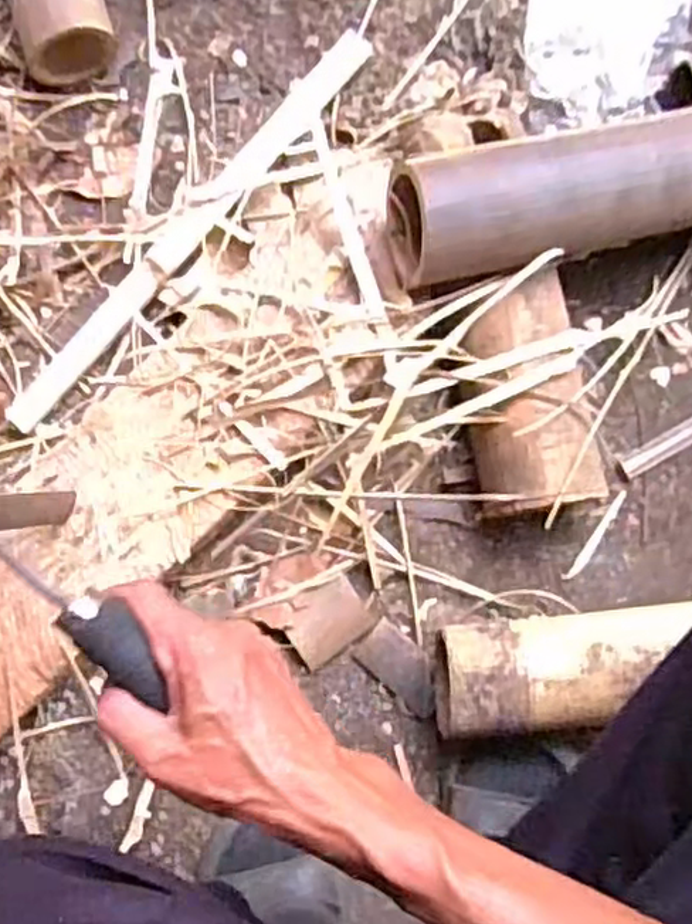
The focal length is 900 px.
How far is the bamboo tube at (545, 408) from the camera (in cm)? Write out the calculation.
Edges: (503, 295), (553, 512)
Physical size ≈ 15.8 cm
Size in the image = sqrt((553 - 503)^2 + (512 - 295)^2) = 223 px
Depth = focal length * physical size / size in the image = 900 * 15.8 / 223 = 63.8 cm
